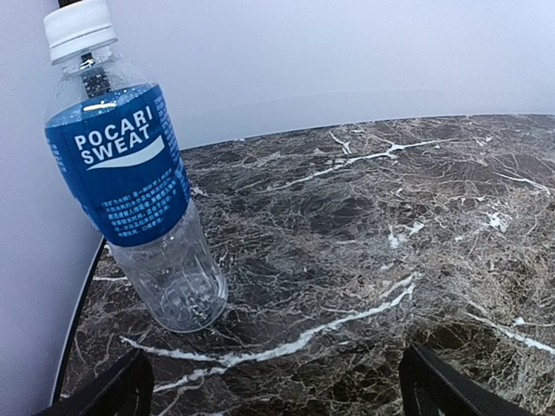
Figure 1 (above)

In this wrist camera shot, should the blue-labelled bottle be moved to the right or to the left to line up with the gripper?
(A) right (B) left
(A)
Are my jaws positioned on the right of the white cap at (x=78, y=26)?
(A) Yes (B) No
(A)
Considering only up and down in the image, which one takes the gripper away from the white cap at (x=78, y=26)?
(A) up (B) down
(B)
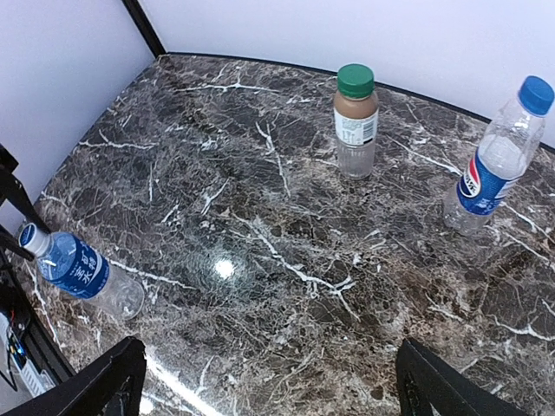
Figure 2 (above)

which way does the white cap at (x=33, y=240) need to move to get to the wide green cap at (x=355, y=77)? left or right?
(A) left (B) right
(B)
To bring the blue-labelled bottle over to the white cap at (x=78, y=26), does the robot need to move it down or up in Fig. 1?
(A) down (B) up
(B)
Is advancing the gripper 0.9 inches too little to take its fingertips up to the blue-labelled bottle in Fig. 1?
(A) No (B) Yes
(B)
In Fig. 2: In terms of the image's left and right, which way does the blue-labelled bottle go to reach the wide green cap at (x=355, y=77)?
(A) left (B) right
(B)
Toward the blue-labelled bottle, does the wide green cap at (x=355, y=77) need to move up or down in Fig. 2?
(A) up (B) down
(B)
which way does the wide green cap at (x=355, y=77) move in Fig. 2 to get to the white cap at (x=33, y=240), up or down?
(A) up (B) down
(B)
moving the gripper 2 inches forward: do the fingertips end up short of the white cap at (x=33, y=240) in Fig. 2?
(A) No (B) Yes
(B)
